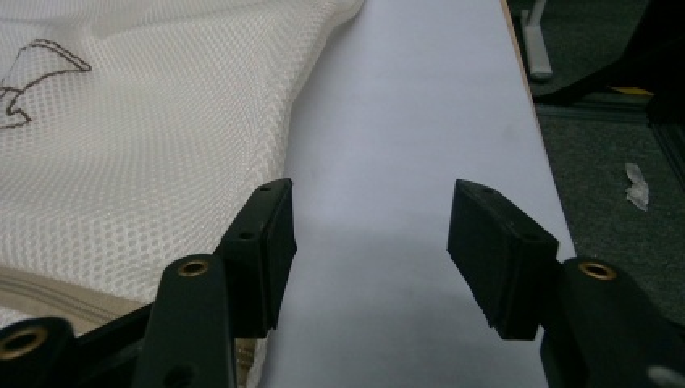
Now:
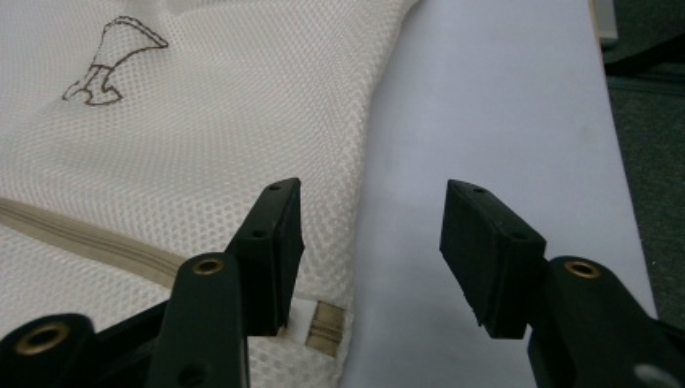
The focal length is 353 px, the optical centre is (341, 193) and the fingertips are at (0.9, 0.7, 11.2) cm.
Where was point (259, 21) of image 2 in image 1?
[185, 41]
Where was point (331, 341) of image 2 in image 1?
[243, 368]
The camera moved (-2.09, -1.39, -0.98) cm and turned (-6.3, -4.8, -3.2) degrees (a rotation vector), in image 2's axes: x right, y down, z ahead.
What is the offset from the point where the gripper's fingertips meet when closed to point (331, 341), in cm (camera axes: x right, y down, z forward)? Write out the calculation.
Match in image 1: (243, 368)
Lens distortion: small
Corrected for the turn = (243, 368) rotated by (6.3, 4.8, 3.2) degrees = (270, 315)
Parallax in x = 270 - 331 = -61 px
Pixels from centre = 270 - 341 = -71 px
Depth = (focal length * move right - pixels from centre * move ahead) / parallax = (353 * (-2.09) - (-71) * (-0.98)) / (-61) = (-737.77 - 69.58) / (-61) = -807.35 / (-61) = 13.2 cm
Right of the camera = (x - centre x) * depth / focal length = (331 - 341) * 13.2 / 353 = -0.4 cm
Down from the camera = (y - centre y) * depth / focal length = (341 - 193) * 13.2 / 353 = 5.5 cm
Offset = (right, down, depth) - fingertips = (-0.4, 5.5, 13.2) - (0.9, 0.7, 11.2) = (-1.3, 4.8, 2.0) cm
Would closing now pinch that exact spot? no
